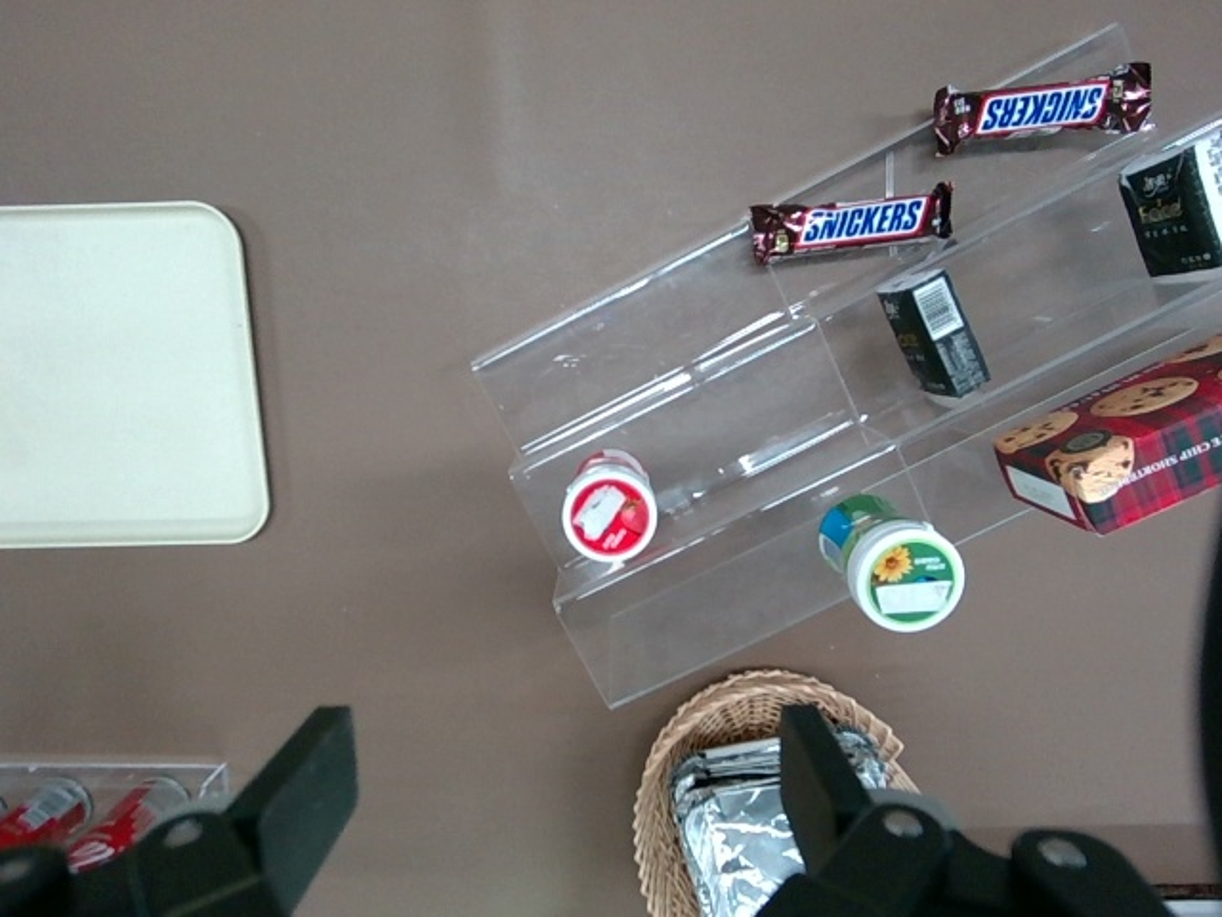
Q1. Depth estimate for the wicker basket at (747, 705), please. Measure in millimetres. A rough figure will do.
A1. Roughly 586 mm.

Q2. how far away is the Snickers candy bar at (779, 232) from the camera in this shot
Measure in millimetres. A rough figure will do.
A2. Roughly 504 mm.

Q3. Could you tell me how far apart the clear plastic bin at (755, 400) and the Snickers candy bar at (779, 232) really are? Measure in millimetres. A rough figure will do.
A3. Roughly 122 mm.

